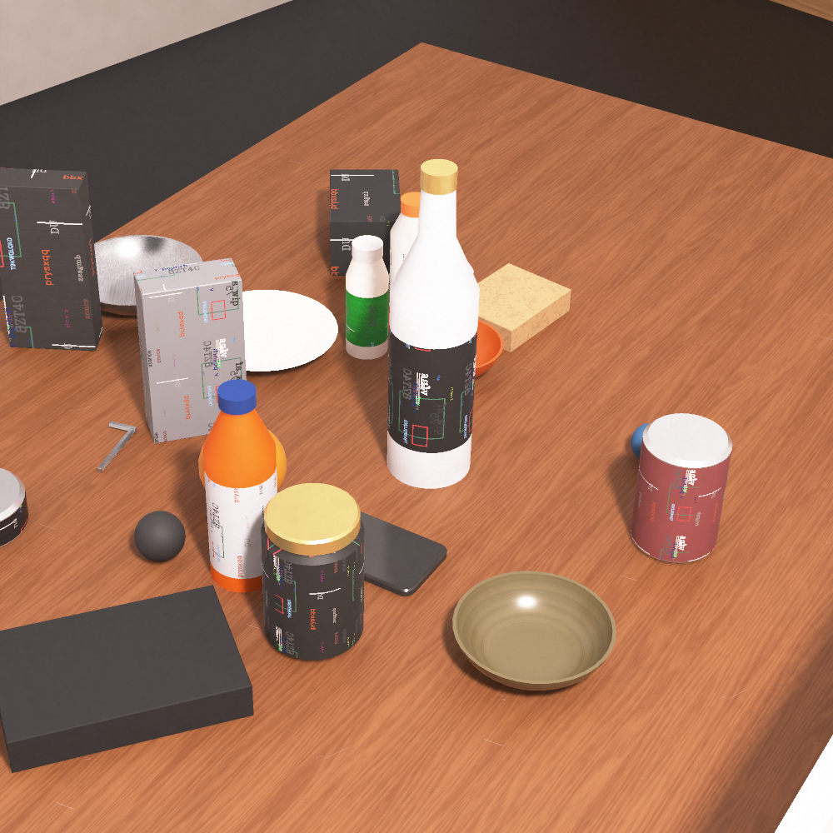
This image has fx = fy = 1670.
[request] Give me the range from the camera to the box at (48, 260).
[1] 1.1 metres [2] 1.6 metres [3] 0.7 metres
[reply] 2
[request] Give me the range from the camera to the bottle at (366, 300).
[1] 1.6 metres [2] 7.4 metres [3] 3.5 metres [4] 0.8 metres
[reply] 1
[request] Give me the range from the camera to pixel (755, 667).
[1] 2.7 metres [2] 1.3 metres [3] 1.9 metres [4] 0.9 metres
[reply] 2
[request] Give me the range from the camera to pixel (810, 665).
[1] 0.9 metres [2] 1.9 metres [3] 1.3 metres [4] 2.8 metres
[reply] 3
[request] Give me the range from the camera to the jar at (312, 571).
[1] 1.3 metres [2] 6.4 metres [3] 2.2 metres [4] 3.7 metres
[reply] 1
